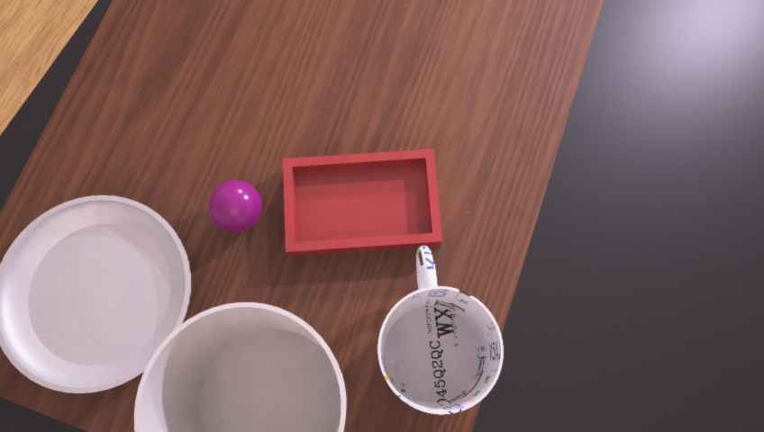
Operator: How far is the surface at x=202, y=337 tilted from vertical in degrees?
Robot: 4
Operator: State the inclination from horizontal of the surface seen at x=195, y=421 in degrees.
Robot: 86
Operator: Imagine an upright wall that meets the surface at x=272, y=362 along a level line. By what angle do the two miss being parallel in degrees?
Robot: 90
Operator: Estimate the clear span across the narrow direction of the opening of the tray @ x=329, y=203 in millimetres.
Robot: 65
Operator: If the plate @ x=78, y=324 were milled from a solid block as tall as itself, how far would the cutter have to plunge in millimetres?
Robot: 15
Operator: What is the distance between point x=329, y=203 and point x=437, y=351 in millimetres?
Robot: 152
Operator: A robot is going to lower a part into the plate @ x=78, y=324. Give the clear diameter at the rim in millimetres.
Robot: 151
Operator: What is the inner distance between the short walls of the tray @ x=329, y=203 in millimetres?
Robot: 112
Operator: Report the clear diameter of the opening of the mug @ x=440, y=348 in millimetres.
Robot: 79
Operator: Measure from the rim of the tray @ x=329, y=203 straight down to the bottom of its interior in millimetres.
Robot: 14
